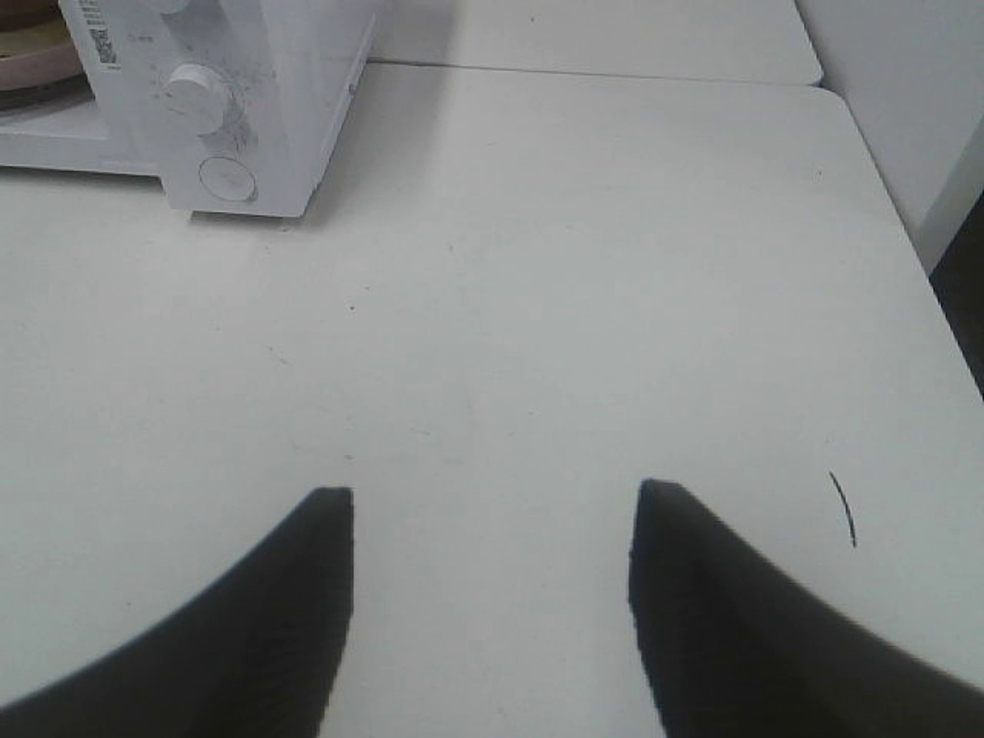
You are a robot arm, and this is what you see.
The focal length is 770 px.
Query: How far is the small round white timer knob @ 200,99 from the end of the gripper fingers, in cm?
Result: 40.1 centimetres
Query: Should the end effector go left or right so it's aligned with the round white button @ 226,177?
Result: left
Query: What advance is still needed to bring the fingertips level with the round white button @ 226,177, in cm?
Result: 41.0 centimetres
